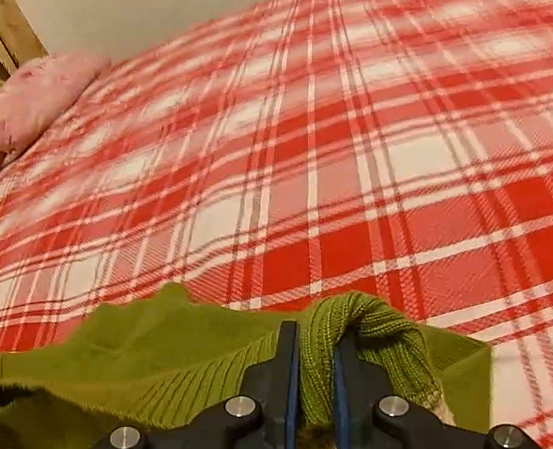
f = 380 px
Q1. Find the depth of the spot at pixel <330, 322>. Report lengths in centimetres.
A1. 11.1

Q2. depth check: the spot at pixel <382, 320> vs the spot at pixel <131, 82>, which is farther
A2. spot at pixel <131, 82>

Q3. Which is closest to the camera between the spot at pixel <242, 12> and the spot at pixel <500, 73>?
A3. spot at pixel <500, 73>

Q4. Give the depth of the spot at pixel <40, 249> relative to the camera. Report lengths in centimetres.
A4. 39.5

Q5. what's the real distance the spot at pixel <129, 13> to the spot at pixel <382, 320>
Report lengths in centimetres.
A5. 183.6

